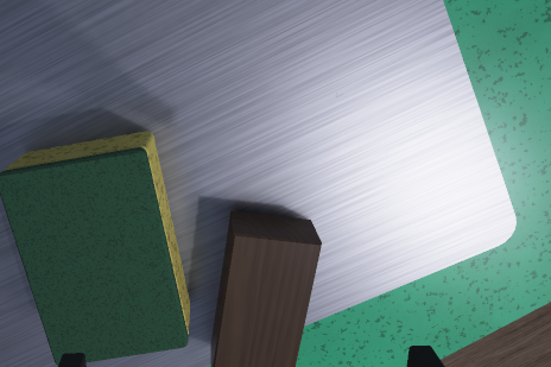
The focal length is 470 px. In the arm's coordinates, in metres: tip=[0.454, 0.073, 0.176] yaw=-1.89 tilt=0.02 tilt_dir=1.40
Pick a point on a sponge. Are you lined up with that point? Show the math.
Sponge: pixel (99, 247)
Spot straight below the gripper: (228, 192)
Error right in the image: about -0.060 m
Error up in the image: about -0.012 m
Image right, in the arm's axes = (cos(yaw), sin(yaw)) = (cos(-1.89), sin(-1.89)) = (-0.314, -0.949)
Image up, in the arm's axes = (-sin(yaw), cos(yaw)) = (0.949, -0.314)
Move = error right * image right + error up * image up = -0.060 * (-0.314, -0.949) + (-0.012) * (0.949, -0.314) = (0.007, 0.061) m
Target = tip + move = (0.454, 0.073) + (0.007, 0.061) = (0.461, 0.134) m
Distance to move = sqrt(0.007^2 + 0.061^2) = 0.061 m
Lined up (within 0.02 m)? 0.061 >= 0.02, so no
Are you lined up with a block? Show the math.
Block: pixel (263, 297)
Spot straight below the gripper: (228, 192)
Error right in the image: about 0.016 m
Error up in the image: about -0.044 m
Image right, in the arm's axes = (cos(yaw), sin(yaw)) = (cos(-1.89), sin(-1.89)) = (-0.314, -0.949)
Image up, in the arm's axes = (-sin(yaw), cos(yaw)) = (0.949, -0.314)
Move = error right * image right + error up * image up = 0.016 * (-0.314, -0.949) + (-0.044) * (0.949, -0.314) = (-0.047, -0.001) m
Target = tip + move = (0.454, 0.073) + (-0.047, -0.001) = (0.407, 0.072) m
Distance to move = sqrt((-0.047)^2 + (-0.001)^2) = 0.047 m
Lined up (within 0.02 m)? 0.047 >= 0.02, so no
